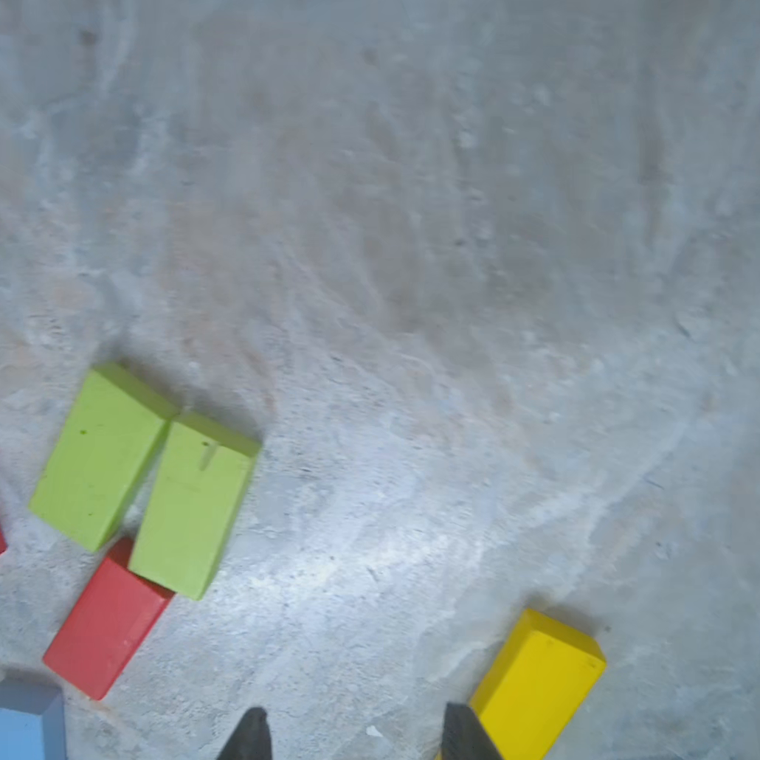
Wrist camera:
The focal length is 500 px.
1. After a 180-degree roll of the camera about its lens axis, is the red block at column 107, row 620 pictured to the right or left of the lone yellow block at column 520, row 710?
right
2. Which of the lone yellow block at column 520, row 710 or the red block at column 107, row 620 would come nearer the other if slid rightward in the camera's view?
the red block
3. Should an alarm that triggers when the lime-green blocks at column 98, row 460 is left of the gripper in the camera view stay silent?
no
